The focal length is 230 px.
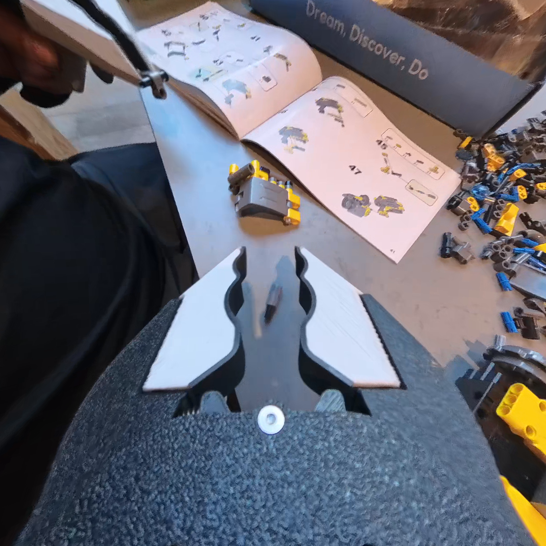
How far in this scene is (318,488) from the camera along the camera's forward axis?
42 mm

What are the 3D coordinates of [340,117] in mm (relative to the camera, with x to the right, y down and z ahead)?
(65, -150, 221)

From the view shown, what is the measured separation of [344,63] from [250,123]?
0.150m

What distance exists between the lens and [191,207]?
0.193 m

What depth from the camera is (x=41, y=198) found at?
6.30 inches

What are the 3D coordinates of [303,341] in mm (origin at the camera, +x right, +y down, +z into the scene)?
(10, 23, 76)

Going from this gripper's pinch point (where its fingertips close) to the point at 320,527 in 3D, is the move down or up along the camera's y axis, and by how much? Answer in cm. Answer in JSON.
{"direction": "down", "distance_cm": 5.6}

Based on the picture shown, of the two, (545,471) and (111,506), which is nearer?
(111,506)

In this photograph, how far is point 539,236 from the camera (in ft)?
0.654

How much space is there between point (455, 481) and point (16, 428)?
188mm

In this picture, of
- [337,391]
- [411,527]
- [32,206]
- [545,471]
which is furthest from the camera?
[32,206]

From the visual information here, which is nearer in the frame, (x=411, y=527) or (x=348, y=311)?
(x=411, y=527)

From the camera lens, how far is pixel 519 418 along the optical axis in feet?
0.395

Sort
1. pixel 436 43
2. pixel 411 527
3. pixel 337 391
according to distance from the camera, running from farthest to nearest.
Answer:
pixel 436 43 > pixel 337 391 > pixel 411 527

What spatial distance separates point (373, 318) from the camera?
0.277 feet

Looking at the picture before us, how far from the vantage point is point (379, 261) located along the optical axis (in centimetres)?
18.9

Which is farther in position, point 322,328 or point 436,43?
point 436,43

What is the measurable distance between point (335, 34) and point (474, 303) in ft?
1.003

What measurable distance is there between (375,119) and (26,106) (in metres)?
0.967

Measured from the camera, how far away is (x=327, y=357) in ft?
0.231

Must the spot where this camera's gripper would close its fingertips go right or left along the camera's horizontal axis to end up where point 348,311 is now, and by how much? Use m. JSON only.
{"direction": "right", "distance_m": 0.029}

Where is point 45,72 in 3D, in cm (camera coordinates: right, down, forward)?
(-17.9, -15.8, 18.1)

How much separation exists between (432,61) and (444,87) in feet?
0.089

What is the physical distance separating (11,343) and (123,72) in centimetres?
18.2

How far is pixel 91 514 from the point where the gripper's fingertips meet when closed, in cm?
13.0

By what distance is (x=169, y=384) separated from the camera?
63 millimetres

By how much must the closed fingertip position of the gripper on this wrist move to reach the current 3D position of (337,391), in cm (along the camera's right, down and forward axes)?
(1.7, 4.5, -9.2)
